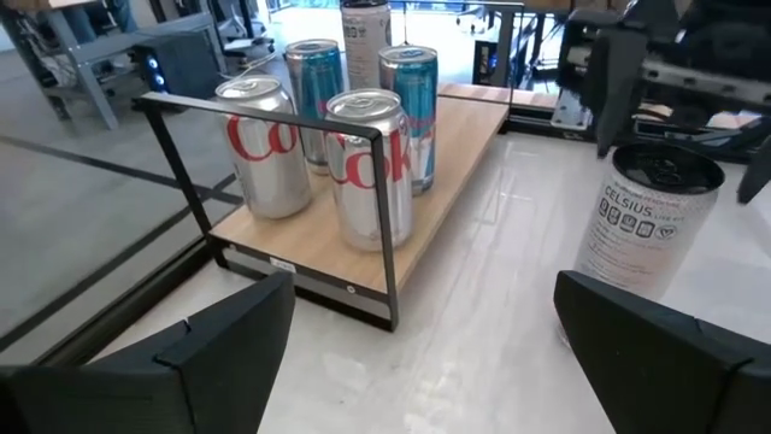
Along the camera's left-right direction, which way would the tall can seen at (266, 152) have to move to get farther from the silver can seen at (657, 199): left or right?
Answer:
left
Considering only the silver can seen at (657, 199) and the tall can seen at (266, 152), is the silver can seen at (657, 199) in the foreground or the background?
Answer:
the foreground
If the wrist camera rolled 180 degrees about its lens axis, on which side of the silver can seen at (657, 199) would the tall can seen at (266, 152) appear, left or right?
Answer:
right
